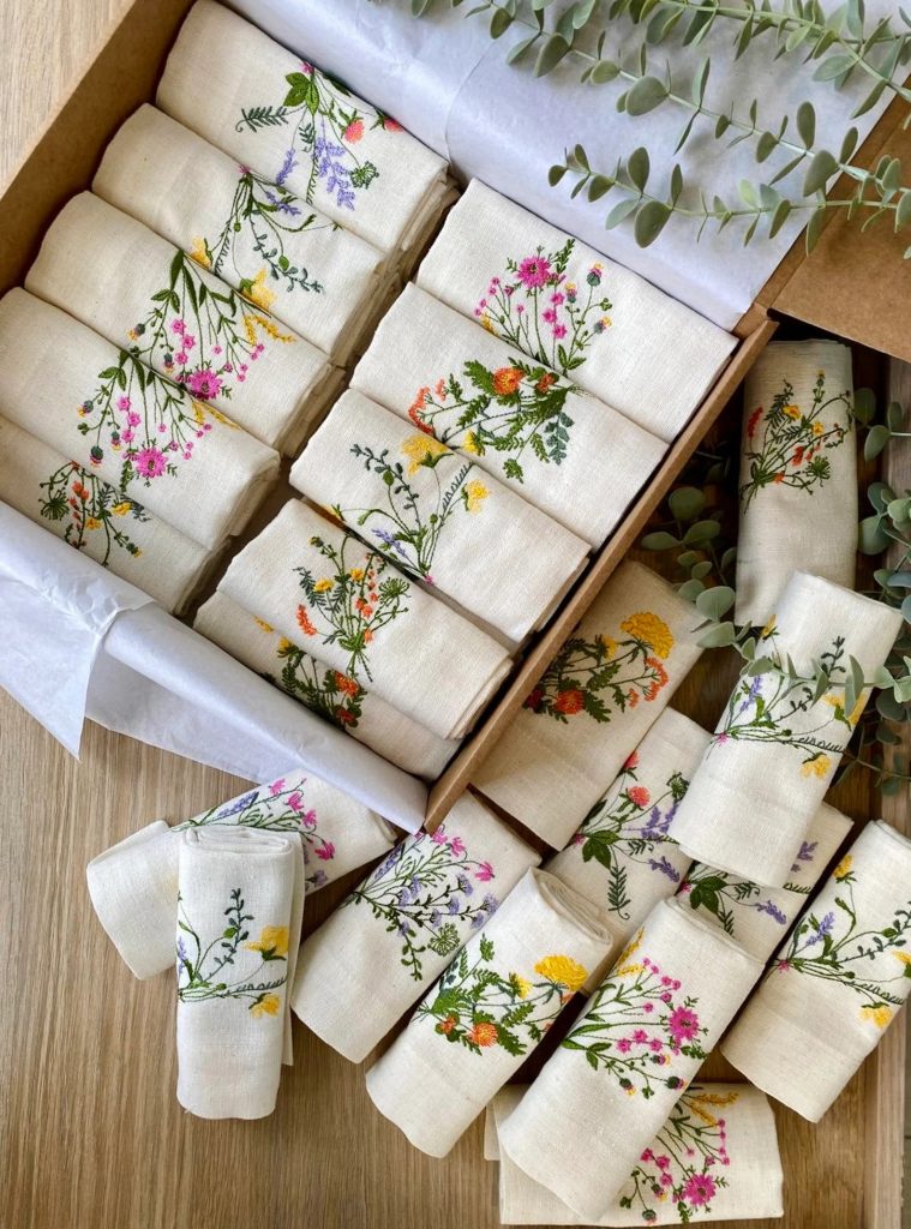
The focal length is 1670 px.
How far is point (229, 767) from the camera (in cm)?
87.0
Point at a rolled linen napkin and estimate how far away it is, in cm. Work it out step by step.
Location: (574, 310)
Edge pixels: (444, 228), (707, 391)
Size in the image = sqrt((707 - 444)^2 + (391 - 228)^2) = 309 px
True size: about 14.5 cm
Depth = focal length * true size / size in the image = 1670 * 14.5 / 309 = 78.4 cm
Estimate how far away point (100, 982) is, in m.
0.883
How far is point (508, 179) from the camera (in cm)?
78.0
